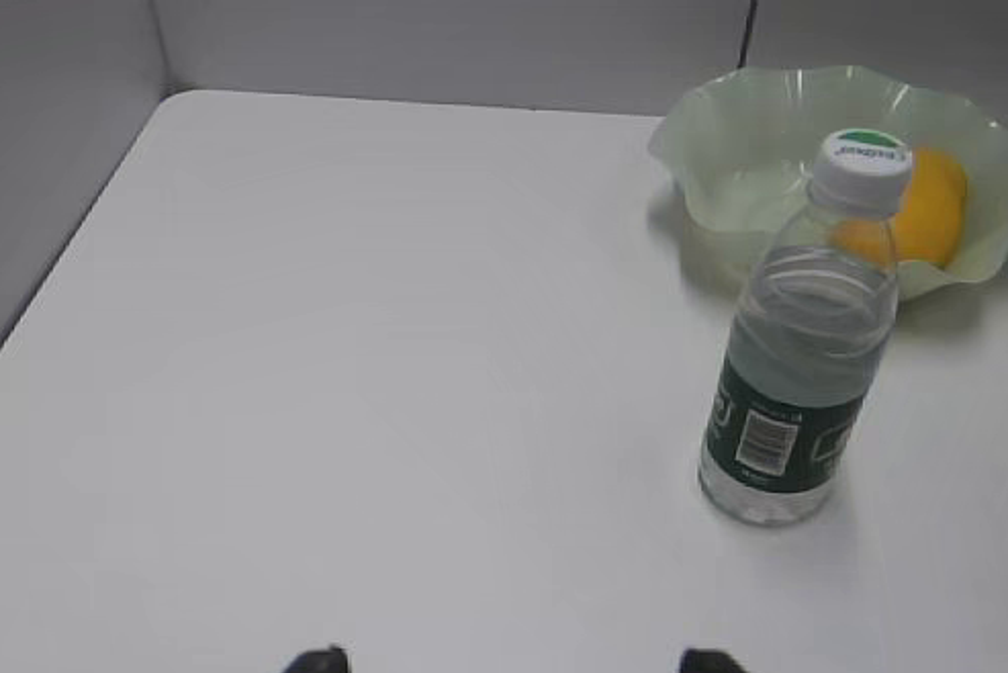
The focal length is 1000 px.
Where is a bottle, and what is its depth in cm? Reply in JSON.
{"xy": [816, 311], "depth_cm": 37.2}
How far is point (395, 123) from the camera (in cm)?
68.8
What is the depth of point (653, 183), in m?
0.644
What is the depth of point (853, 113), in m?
0.633
